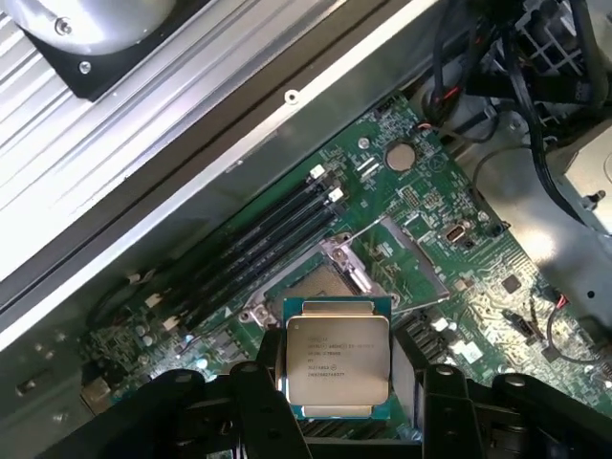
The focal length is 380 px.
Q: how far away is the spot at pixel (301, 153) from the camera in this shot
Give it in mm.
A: About 262 millimeters from the camera.
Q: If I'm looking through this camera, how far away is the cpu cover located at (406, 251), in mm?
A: Maybe 274 millimeters.
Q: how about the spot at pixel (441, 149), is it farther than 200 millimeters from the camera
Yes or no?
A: Yes
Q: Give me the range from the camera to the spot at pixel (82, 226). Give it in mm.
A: Roughly 126 millimeters from the viewpoint.
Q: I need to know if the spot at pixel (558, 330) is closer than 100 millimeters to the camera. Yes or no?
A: No
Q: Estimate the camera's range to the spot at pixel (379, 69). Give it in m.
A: Close to 0.200 meters.
